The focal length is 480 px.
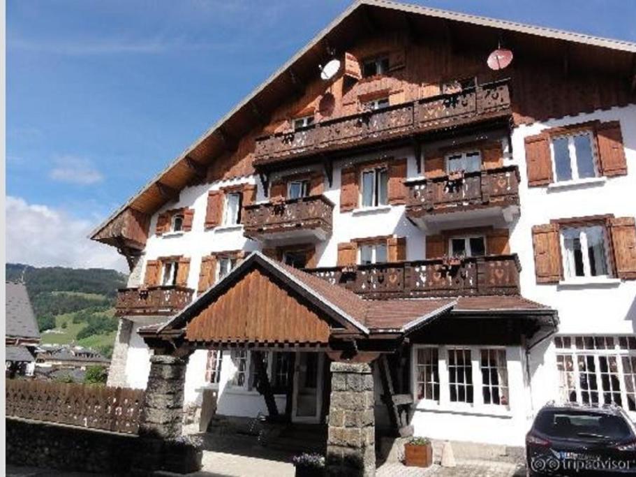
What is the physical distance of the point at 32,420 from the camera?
1436 centimetres

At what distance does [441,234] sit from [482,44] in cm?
748

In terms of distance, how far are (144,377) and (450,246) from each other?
14.0 metres

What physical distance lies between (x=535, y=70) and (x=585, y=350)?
9.48m

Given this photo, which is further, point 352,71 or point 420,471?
point 352,71

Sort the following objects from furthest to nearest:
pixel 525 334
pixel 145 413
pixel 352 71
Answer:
pixel 352 71
pixel 525 334
pixel 145 413

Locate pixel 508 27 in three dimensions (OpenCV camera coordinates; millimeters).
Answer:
(6525, -7218, 16207)

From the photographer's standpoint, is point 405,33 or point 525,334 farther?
point 405,33

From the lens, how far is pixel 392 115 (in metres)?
18.0

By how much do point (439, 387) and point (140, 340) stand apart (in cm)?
1355

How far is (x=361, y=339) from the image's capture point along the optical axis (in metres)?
9.04

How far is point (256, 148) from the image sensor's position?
20.9 metres

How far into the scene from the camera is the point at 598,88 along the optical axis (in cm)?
1510

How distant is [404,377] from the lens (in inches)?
596

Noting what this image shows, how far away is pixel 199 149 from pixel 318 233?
7.78m

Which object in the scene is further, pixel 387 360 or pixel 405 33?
pixel 405 33

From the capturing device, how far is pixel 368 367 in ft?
29.2

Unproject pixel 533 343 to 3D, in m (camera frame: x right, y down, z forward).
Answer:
(6.28, 3.08, 13.82)

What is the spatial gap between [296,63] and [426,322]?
14.4 meters

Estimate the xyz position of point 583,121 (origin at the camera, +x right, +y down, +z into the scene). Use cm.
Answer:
(847, -375, 1509)

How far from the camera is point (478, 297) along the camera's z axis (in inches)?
558

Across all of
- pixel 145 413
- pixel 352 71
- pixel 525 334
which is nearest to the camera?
pixel 145 413

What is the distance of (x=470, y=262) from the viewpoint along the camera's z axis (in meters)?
14.5
